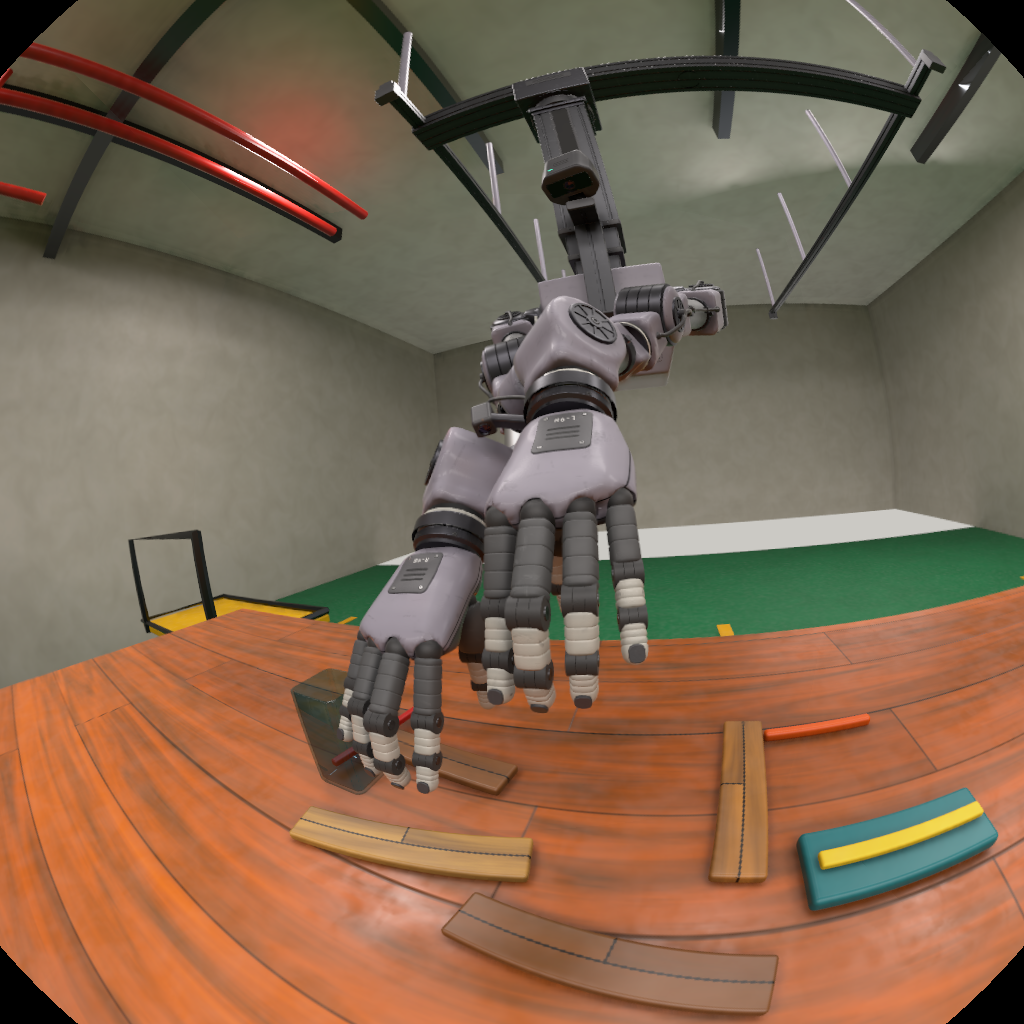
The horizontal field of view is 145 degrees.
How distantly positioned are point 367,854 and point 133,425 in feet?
15.284

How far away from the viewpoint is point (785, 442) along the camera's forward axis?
654.4 cm

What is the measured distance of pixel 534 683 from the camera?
0.542ft

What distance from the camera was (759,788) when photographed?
279 millimetres

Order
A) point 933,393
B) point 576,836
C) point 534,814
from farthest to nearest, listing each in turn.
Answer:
point 933,393
point 534,814
point 576,836

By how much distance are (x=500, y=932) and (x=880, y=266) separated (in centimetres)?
845.7

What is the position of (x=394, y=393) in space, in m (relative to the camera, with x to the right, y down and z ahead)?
(-2.274, -2.293, 7.384)

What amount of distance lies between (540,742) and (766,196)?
5.670 m

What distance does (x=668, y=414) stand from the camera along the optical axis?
7.301 meters

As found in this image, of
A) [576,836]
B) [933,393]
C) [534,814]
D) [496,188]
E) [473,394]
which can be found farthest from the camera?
[473,394]

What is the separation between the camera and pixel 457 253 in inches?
183.50

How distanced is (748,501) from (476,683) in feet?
26.506

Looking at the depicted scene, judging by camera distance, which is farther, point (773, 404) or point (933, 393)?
point (773, 404)

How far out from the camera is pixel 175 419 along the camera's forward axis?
3.278 meters

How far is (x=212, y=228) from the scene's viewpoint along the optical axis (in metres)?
2.766

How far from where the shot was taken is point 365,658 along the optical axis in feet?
0.788

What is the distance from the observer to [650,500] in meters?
7.604

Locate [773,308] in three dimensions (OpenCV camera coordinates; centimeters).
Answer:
(217.5, -169.2, 257.8)

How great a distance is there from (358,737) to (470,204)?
194.32 inches

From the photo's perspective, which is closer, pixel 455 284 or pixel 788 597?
pixel 788 597

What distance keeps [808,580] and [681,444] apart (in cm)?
463.2

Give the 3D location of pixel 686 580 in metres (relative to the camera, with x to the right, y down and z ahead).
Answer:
(1.791, 0.703, 3.852)
